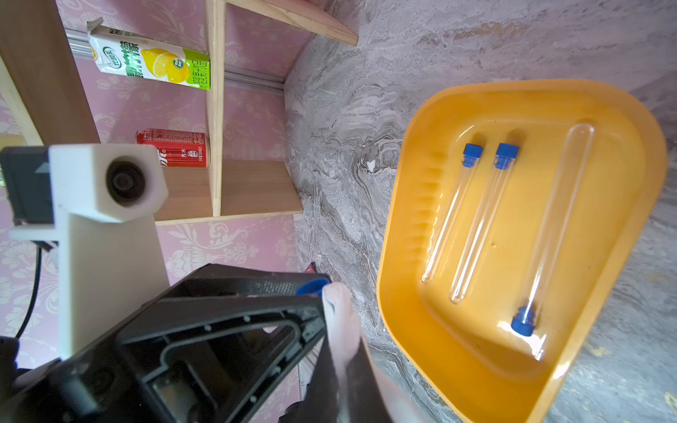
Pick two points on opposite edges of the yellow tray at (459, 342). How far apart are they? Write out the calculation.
Physical size ≈ 24.3 cm
Opposite edges: (425, 376), (574, 80)
Size in the image = √((574 - 425)² + (376 - 80)²) = 331 px
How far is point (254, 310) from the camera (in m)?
0.097
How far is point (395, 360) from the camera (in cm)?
36.1
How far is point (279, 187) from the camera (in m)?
0.662
